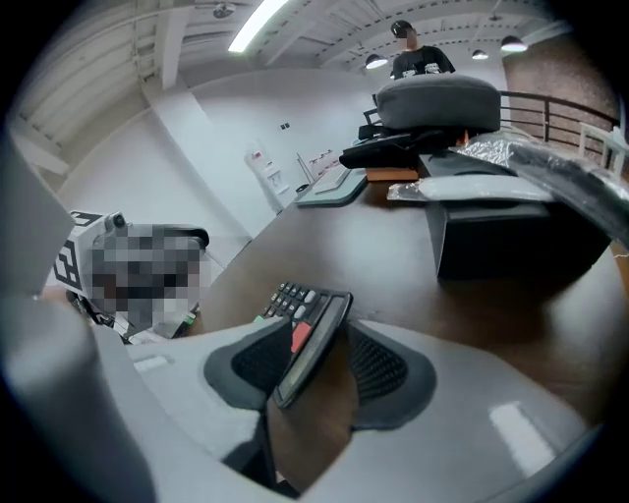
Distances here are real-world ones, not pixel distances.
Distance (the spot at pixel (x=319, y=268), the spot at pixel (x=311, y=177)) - 3.1 m
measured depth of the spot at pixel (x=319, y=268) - 0.3 m
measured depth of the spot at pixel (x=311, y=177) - 2.9 m
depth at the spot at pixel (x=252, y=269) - 0.4 m
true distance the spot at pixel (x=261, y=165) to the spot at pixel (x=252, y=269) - 2.2 m
